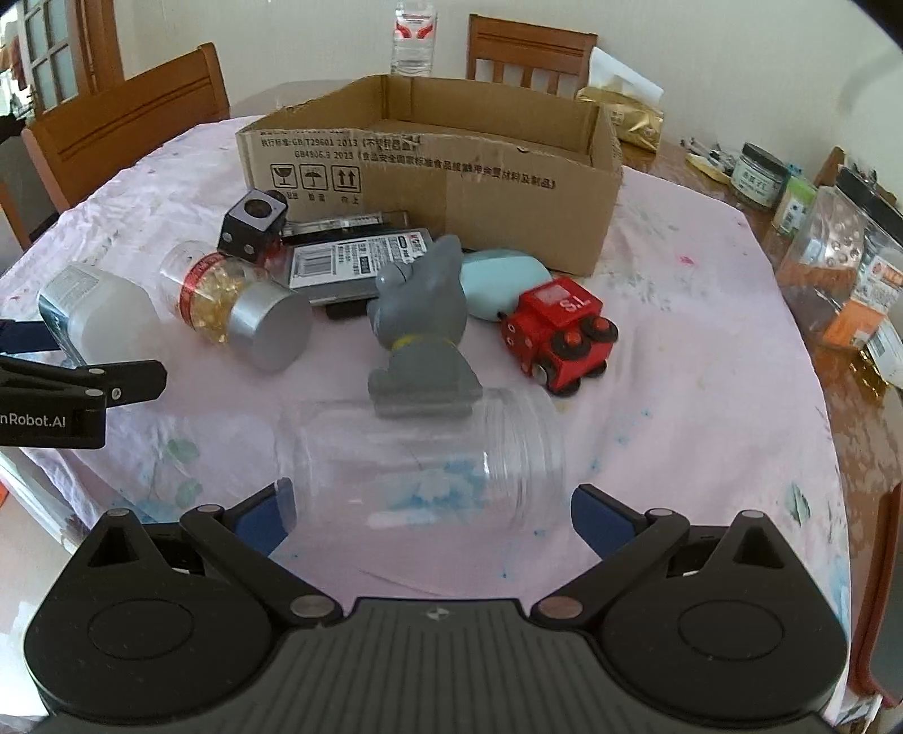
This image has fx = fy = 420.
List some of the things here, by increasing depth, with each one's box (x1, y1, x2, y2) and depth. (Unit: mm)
gray cat figurine: [367, 235, 482, 414]; 164 mm
clear plastic jar: [159, 242, 313, 372]; 170 mm
red toy truck: [501, 277, 618, 397]; 186 mm
cardboard box: [236, 75, 622, 276]; 206 mm
light blue oval object: [461, 250, 552, 321]; 215 mm
glass jar with lid: [731, 143, 787, 210]; 370 mm
gold tissue pack: [576, 87, 664, 152]; 443 mm
wooden chair: [467, 14, 598, 95]; 909 mm

